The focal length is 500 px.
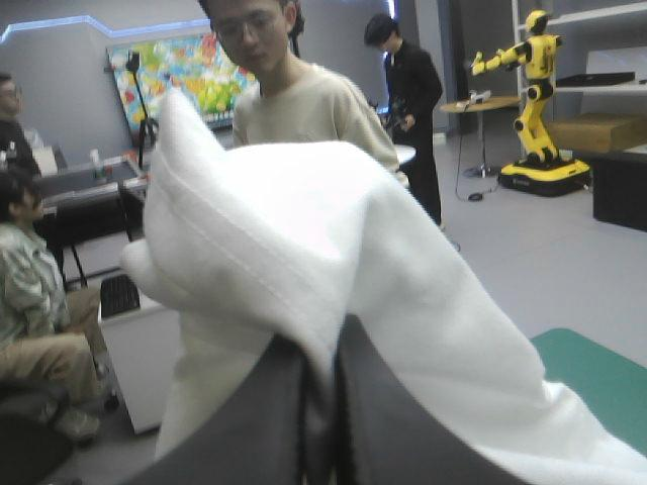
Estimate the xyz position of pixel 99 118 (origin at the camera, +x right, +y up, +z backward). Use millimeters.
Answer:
(-2222, 1003, -5098)

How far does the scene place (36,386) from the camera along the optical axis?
1738 millimetres

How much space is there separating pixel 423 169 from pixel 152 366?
6.403ft

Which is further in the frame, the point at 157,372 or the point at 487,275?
the point at 487,275

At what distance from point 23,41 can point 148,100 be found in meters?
1.215

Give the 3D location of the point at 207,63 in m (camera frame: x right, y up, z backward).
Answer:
(-1.131, 1.572, -5.098)

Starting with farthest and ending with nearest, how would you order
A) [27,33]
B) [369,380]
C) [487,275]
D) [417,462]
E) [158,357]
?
[27,33] > [487,275] > [158,357] > [369,380] > [417,462]

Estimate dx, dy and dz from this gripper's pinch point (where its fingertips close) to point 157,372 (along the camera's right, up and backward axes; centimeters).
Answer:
(-68.6, -62.4, -200.8)

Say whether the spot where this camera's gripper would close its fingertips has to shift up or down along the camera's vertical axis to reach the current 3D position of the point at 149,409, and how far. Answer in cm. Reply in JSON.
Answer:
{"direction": "down", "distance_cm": 79.5}

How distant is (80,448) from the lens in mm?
2162

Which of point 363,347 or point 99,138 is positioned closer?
point 363,347

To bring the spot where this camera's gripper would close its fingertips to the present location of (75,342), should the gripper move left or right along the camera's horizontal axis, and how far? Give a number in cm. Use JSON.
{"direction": "left", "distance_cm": 89.4}

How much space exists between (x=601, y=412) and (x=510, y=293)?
1.880 metres

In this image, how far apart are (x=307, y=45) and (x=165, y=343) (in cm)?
400.1

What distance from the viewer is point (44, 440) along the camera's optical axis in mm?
1644

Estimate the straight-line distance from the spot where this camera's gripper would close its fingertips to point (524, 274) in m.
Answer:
2.973

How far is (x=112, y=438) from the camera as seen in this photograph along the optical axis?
2189 millimetres

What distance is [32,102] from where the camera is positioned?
16.133 ft

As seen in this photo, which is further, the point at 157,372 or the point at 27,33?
the point at 27,33

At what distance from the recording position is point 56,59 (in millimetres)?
4889

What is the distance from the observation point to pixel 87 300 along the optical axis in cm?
226.0

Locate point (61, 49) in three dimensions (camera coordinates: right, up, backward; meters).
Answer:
(-2.494, 1.634, -4.885)

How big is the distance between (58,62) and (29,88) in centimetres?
37.2

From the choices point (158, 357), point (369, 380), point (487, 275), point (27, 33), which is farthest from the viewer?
point (27, 33)

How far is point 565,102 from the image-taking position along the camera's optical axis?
4.118 m

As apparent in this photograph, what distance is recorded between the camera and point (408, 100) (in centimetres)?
300.6

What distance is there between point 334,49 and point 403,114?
8.762 ft
